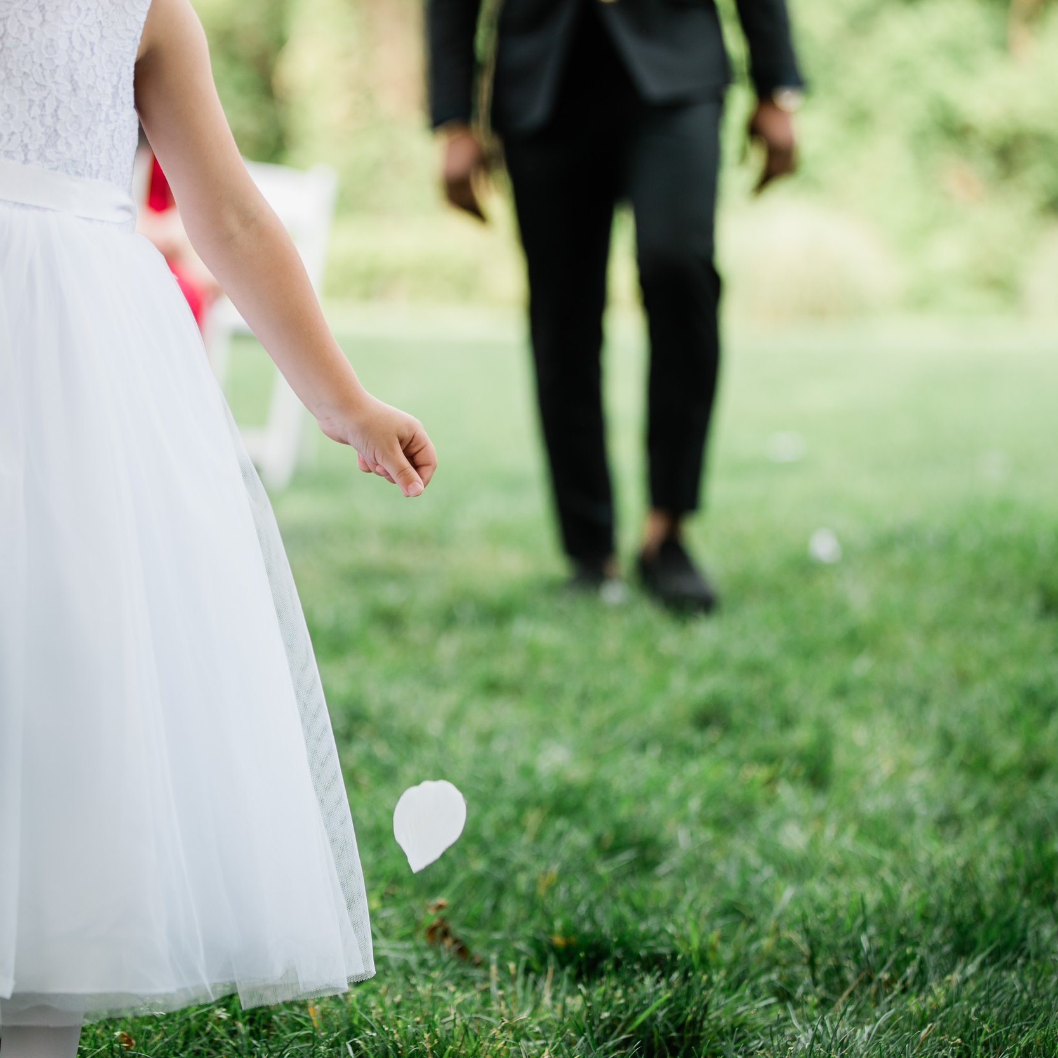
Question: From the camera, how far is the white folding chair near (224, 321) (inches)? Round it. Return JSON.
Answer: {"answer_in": 179}

